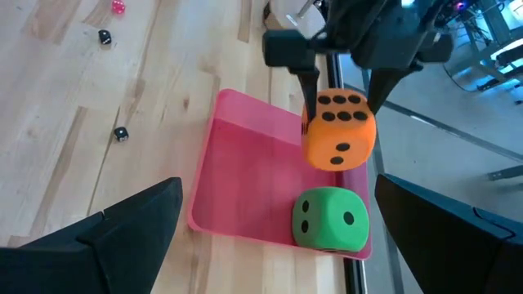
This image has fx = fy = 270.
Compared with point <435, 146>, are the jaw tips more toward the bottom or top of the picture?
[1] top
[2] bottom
[2] bottom
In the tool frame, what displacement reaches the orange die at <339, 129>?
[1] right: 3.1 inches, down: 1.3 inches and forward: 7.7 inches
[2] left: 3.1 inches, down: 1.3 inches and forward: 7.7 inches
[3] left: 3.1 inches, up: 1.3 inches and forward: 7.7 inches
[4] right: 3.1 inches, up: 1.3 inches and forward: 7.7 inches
[1] right: 3.1 inches, down: 1.3 inches and forward: 7.7 inches
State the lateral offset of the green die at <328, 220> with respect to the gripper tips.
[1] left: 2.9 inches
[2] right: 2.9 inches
[2] right: 2.9 inches
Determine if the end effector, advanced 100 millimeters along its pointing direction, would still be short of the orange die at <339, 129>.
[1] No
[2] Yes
[2] Yes
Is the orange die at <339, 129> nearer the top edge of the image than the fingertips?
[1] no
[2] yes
[2] yes
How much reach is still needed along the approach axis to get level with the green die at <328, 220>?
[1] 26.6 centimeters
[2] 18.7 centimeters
[2] 18.7 centimeters
